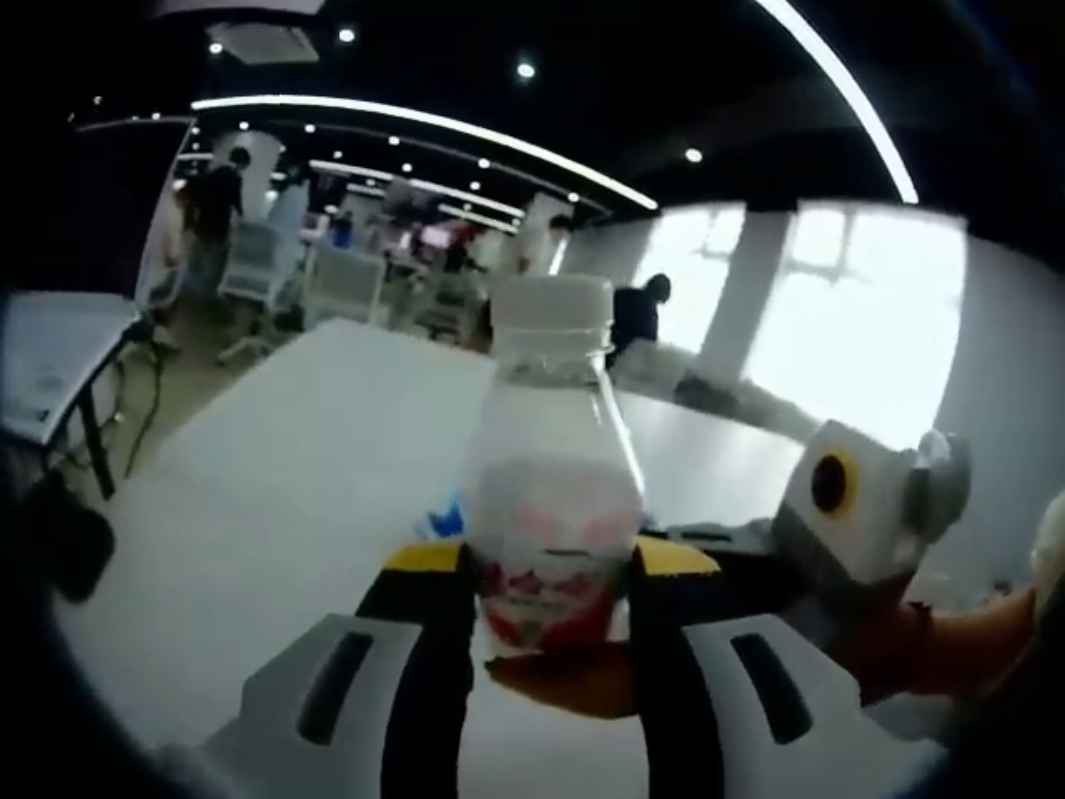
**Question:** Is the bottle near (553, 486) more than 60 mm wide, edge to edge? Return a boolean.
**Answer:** False

